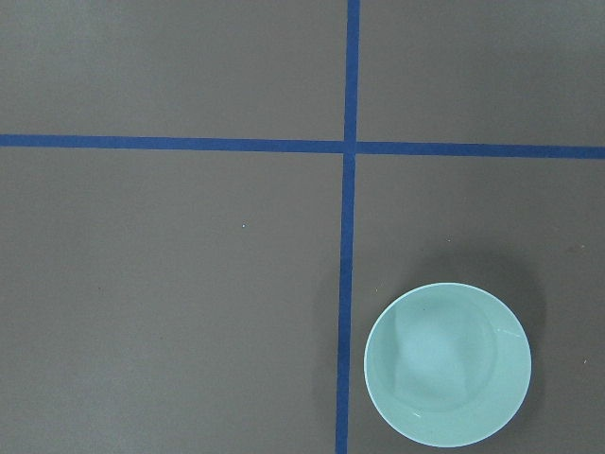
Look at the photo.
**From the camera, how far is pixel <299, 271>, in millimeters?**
~360 millimeters

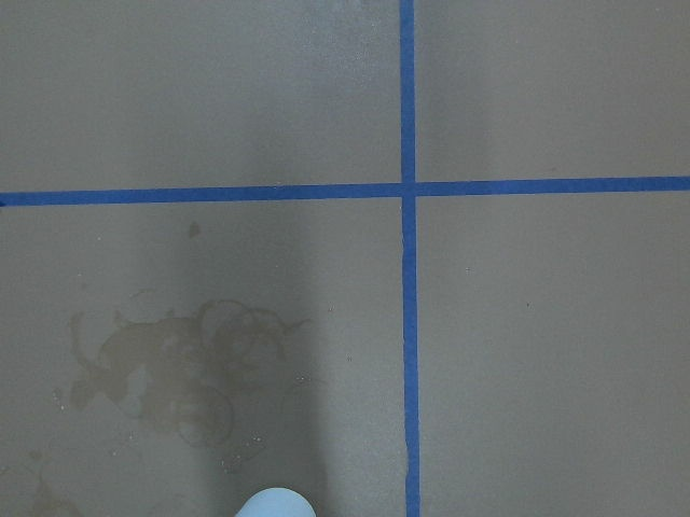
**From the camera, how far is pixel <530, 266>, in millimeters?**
~353 millimeters

